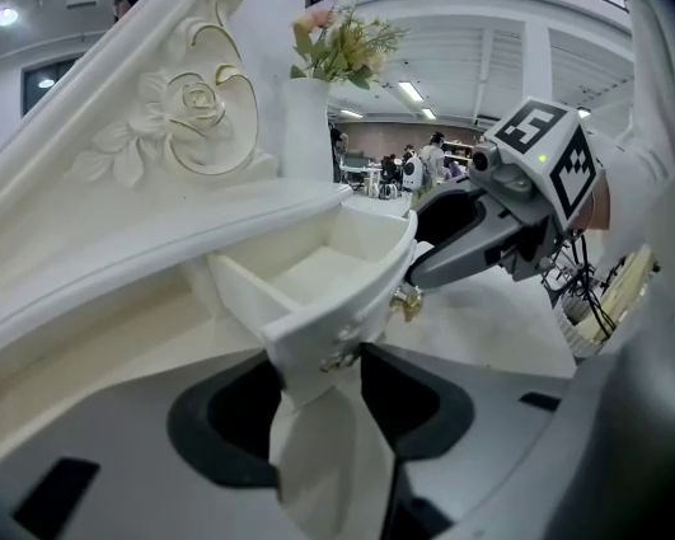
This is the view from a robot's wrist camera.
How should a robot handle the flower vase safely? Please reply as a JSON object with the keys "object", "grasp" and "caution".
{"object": "flower vase", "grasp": "hold the body of the vase gently from the sides and keep it upright", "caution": "avoid squeezing hard, tipping it over or crushing the flowers"}
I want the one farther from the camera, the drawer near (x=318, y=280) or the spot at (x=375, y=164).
the spot at (x=375, y=164)
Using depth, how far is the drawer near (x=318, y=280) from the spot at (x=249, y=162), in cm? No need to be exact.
19 cm
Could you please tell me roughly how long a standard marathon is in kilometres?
About 42.2 kilometres
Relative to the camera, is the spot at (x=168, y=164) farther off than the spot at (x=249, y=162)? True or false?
false
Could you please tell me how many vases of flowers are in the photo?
There is one vase of flowers.
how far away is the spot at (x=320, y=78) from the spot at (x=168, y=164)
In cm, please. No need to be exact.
23 cm
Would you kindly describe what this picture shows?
A wide-angle view shows grey and black gripper jaws in front of an open drawer in an ornate white piece of furniture, with another gripper to the right and people in a large room behind.
